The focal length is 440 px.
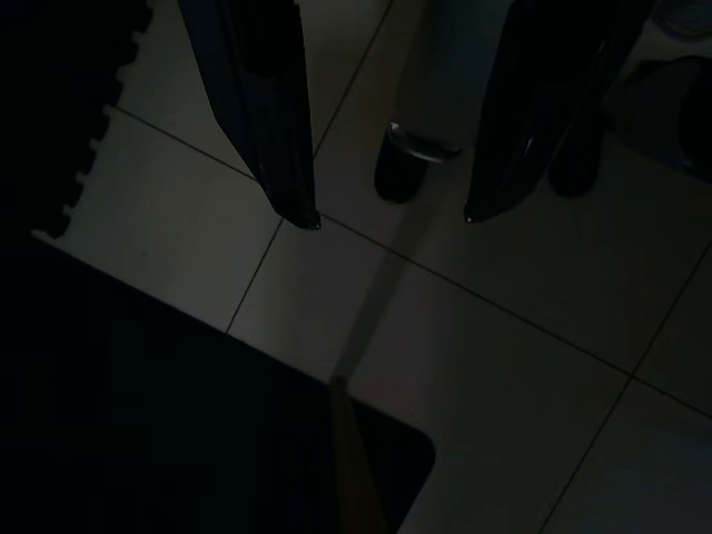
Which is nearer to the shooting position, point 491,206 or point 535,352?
point 491,206

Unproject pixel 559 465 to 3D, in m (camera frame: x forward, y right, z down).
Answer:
(0.701, 0.323, 0.307)

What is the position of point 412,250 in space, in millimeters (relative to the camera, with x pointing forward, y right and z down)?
(667, 82, -36)

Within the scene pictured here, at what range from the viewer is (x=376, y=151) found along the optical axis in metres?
0.655

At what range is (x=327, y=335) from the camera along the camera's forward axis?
2.241ft

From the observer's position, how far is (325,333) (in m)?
0.683

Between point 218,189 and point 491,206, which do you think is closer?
point 491,206

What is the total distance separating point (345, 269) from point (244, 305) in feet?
0.547

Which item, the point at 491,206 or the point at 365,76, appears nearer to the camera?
the point at 491,206

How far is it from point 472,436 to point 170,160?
632mm

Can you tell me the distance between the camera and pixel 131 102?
64.6 cm

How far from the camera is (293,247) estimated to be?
2.199 ft

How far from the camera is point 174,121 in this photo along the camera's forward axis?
650 millimetres

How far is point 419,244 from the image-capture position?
66.6 cm

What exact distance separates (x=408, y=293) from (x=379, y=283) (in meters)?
0.047

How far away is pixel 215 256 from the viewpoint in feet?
2.206

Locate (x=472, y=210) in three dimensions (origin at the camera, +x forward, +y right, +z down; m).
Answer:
(0.104, 0.027, -0.015)

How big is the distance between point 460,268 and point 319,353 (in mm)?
252

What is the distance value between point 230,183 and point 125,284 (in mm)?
230

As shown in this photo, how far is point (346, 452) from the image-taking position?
0.519 m

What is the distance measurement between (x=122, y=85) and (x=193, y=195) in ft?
0.620
